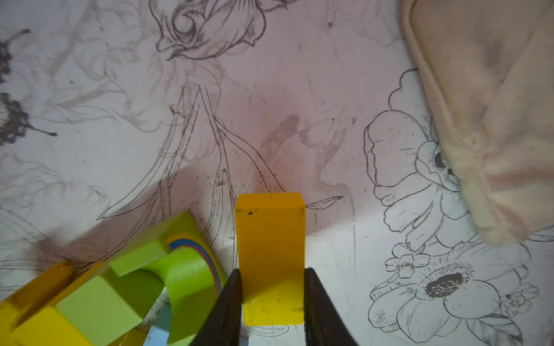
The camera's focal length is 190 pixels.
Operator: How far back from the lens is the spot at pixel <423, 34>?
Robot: 8.6 cm.
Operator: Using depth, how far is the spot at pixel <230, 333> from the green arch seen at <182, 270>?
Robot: About 4.9 cm.
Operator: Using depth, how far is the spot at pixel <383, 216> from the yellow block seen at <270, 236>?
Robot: The distance is about 7.1 cm.
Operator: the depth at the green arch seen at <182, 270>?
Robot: That's 10.6 cm.
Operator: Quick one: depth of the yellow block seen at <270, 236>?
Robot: The depth is 8.7 cm.
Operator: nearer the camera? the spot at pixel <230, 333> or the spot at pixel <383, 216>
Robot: The spot at pixel <230, 333> is closer to the camera.
